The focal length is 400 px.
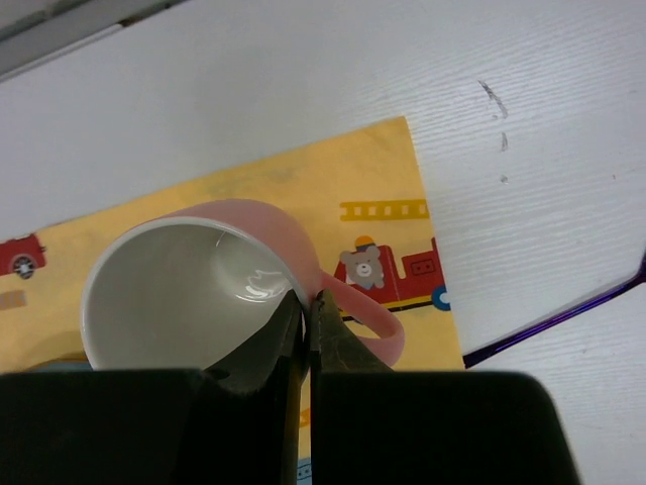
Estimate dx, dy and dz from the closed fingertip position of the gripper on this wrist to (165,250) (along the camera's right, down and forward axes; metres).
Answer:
(-0.064, -0.017, 0.022)

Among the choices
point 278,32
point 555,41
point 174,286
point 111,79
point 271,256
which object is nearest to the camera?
point 271,256

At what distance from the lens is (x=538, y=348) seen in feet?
0.854

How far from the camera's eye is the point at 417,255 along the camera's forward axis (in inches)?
10.41

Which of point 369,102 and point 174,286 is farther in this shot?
point 369,102

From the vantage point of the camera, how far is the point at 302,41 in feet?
0.847

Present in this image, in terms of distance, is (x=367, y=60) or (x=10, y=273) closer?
(x=367, y=60)

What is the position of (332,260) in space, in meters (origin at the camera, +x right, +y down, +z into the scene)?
(0.005, 0.010, 0.276)

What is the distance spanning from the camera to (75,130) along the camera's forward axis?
30.2 cm

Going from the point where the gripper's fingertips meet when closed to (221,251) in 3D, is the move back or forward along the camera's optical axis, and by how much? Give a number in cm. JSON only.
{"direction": "forward", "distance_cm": 5.6}

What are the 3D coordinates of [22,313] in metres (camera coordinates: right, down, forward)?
(-0.258, 0.058, 0.336)

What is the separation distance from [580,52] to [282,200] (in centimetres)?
20.1

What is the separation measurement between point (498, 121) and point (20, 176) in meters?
0.360

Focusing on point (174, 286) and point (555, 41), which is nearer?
point (174, 286)

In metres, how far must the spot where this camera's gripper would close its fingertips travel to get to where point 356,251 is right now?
0.127

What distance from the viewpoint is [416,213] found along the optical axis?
0.853 feet

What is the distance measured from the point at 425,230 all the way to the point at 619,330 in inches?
5.37

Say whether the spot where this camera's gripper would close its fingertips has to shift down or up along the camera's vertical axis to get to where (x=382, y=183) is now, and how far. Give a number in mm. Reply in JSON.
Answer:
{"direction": "up", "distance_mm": 60}

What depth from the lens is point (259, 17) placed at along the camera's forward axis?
0.261 m

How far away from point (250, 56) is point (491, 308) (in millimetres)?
232

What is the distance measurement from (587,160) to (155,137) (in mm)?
287

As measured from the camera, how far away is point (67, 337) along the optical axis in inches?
13.04

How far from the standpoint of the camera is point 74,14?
0.289 metres

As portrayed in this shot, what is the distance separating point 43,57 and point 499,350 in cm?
39.3

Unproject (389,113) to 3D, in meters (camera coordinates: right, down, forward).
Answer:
(0.041, -0.084, 0.254)

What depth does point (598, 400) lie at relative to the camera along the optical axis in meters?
0.259

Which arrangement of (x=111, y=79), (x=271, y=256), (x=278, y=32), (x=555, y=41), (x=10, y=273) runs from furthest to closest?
(x=10, y=273) > (x=111, y=79) > (x=278, y=32) > (x=555, y=41) > (x=271, y=256)
